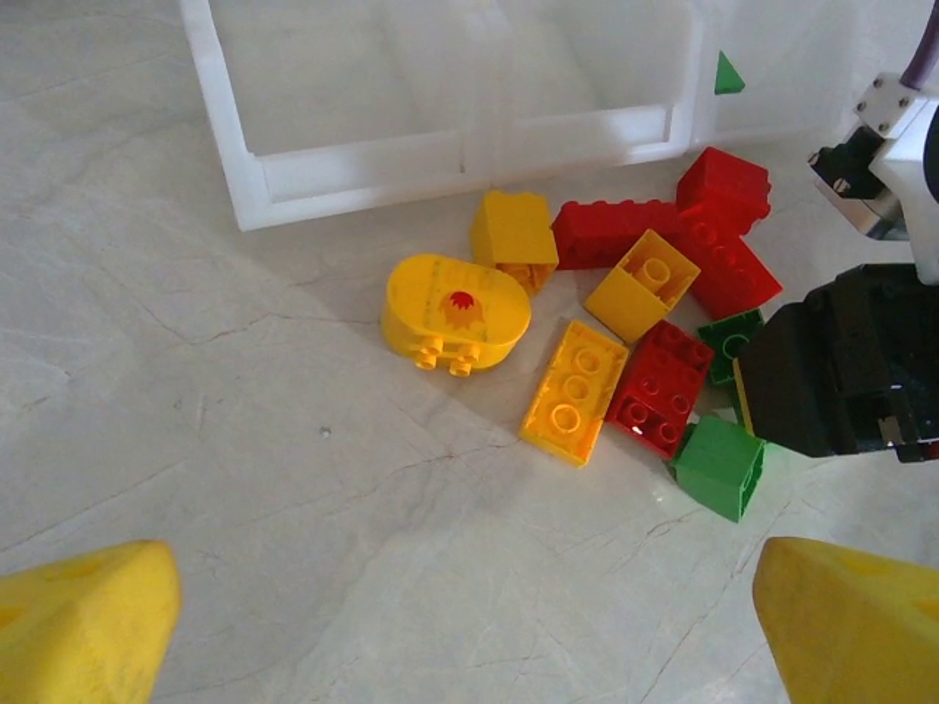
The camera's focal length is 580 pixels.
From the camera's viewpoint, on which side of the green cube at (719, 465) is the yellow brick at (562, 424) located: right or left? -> left
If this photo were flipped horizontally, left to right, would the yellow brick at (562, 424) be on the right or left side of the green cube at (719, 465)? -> right
